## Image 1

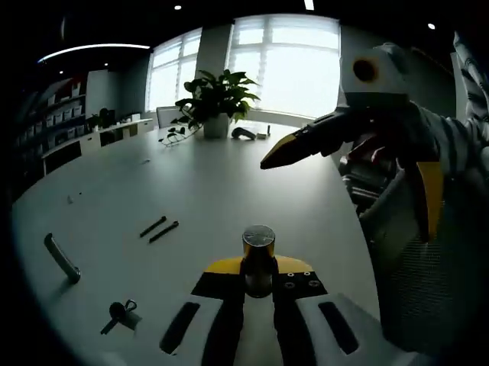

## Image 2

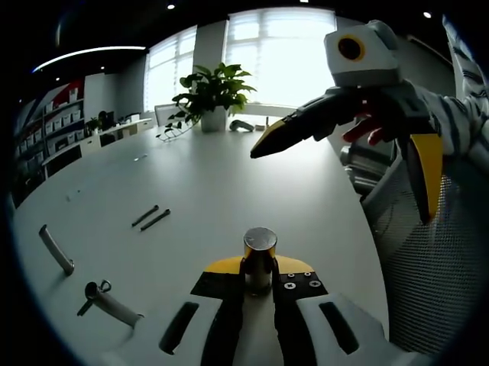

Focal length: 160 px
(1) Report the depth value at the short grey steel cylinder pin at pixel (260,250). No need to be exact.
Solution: About 9 centimetres.
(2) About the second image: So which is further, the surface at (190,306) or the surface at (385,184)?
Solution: The surface at (385,184).
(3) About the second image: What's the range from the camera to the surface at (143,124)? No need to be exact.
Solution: About 239 centimetres.
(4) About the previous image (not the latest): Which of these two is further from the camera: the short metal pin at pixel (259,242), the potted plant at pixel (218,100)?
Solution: The potted plant.
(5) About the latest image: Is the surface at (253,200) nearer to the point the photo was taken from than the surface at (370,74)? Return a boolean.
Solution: False
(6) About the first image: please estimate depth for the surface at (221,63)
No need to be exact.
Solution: About 205 centimetres.
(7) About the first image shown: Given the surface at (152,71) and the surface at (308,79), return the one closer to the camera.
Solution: The surface at (308,79).
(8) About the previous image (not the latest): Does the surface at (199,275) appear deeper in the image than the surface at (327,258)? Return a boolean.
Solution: False
